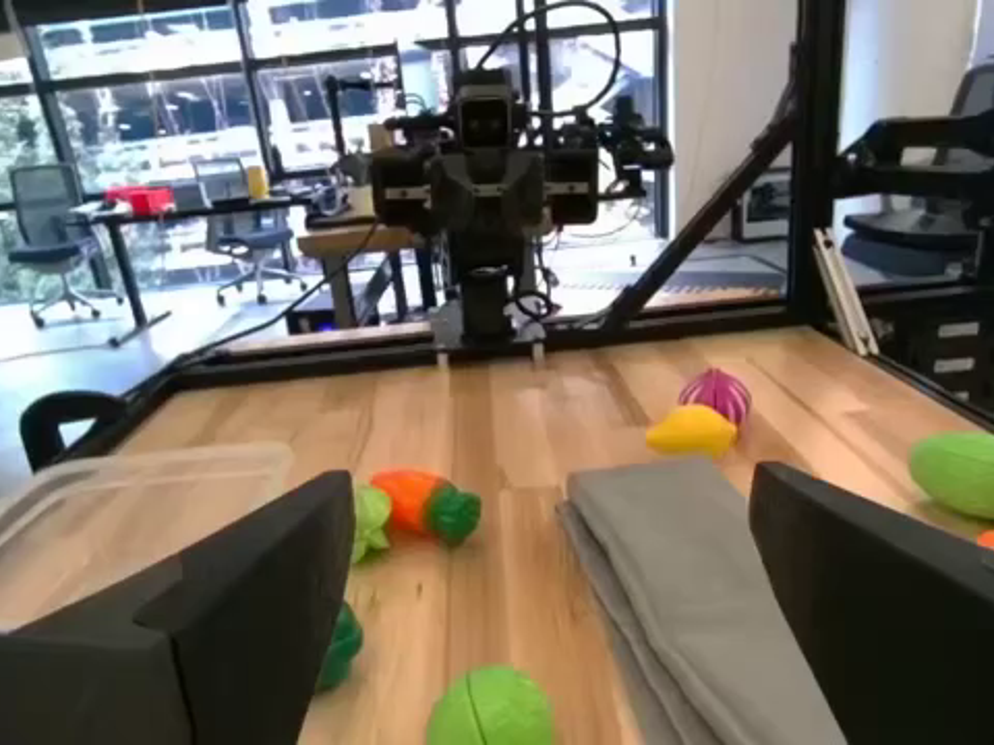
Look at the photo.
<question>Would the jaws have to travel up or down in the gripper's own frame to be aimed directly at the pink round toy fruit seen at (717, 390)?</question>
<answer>Down.</answer>
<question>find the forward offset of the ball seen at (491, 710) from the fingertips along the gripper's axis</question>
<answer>Approx. 10.0 cm.</answer>
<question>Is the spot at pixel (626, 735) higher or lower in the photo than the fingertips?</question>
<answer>Lower.</answer>
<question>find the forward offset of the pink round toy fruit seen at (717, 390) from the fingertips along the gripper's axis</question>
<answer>Approx. 39.3 cm.</answer>
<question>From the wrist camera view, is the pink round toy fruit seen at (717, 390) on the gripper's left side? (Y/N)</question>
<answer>N.</answer>
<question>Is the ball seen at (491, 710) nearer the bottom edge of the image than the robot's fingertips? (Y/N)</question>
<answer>Y.</answer>
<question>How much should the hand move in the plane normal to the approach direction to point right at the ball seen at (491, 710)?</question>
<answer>0.9 cm to the left; 15.1 cm down.</answer>
